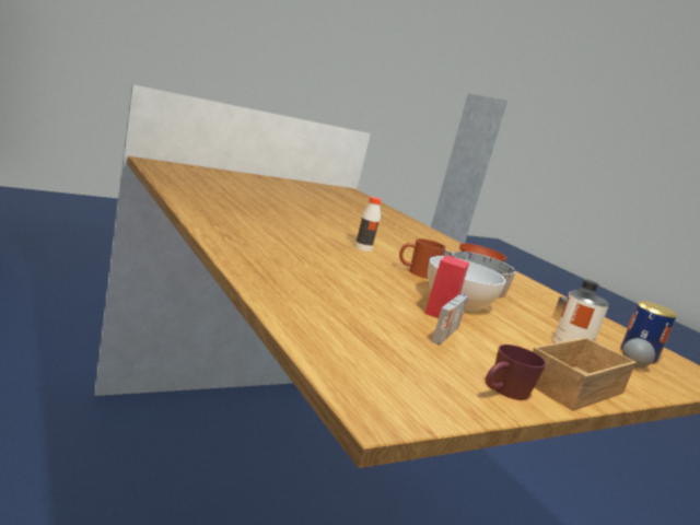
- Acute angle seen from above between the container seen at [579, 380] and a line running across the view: 39 degrees
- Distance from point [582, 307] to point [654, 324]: 17.1 cm
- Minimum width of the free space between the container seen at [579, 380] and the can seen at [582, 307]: 6.8 cm
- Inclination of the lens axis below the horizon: 16 degrees
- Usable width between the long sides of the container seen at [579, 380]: 8.6 cm
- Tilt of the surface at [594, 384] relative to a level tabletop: 90 degrees
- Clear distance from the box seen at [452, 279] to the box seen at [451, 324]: 1.2 cm
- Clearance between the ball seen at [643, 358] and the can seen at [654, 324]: 1.4 cm
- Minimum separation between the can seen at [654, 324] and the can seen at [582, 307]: 9.1 cm
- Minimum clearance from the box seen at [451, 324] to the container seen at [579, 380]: 14.6 cm
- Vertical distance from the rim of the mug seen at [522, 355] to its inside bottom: 5.3 cm
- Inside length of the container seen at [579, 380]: 16.6 cm
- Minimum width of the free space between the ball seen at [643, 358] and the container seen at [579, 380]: 13.1 cm
